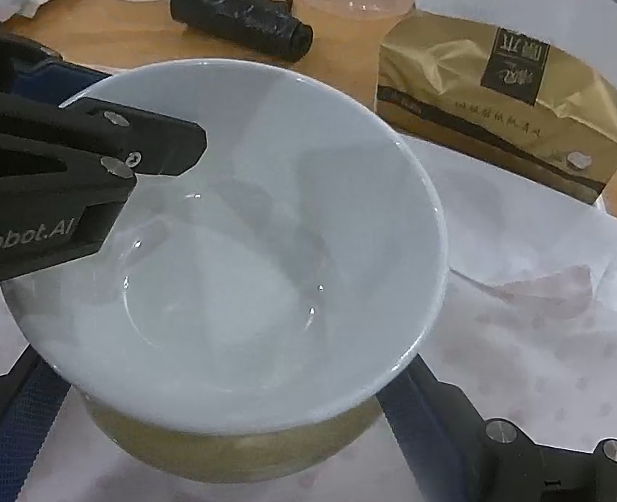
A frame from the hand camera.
Pixel (x=350, y=457) lies at roughly 7 inches from the camera.
Of pixel (x=28, y=142) and pixel (x=571, y=229), the lower depth value goes to pixel (x=28, y=142).
distance from pixel (x=371, y=193) to pixel (x=28, y=142) is roughly 4 inches
Pixel (x=287, y=366) lies at roughly 5 inches from the camera.
From the viewpoint of this photo, pixel (x=256, y=67) is 5 inches away.
